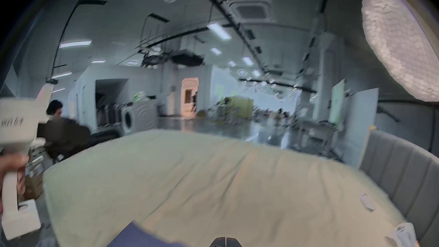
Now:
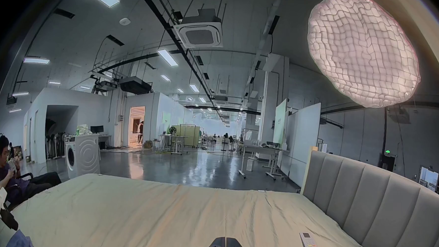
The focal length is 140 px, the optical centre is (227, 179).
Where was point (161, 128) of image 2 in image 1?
[215, 99]
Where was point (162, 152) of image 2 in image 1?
[215, 121]
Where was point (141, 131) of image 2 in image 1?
[194, 101]
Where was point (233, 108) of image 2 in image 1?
[287, 84]
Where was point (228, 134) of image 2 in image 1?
[281, 110]
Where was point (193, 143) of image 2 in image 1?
[247, 114]
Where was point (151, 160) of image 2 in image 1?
[204, 128]
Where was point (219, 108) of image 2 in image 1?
[272, 83]
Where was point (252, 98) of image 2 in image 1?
[307, 75]
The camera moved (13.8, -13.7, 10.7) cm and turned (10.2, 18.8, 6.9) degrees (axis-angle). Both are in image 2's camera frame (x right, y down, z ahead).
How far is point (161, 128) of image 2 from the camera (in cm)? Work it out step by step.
Match in image 1: (215, 99)
Lens distortion: too large to triangulate
Depth by eye ≈ 636.3 cm
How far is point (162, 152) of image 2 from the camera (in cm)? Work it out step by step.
Match in image 1: (215, 121)
Lens distortion: too large to triangulate
Depth by eye ≈ 530.7 cm
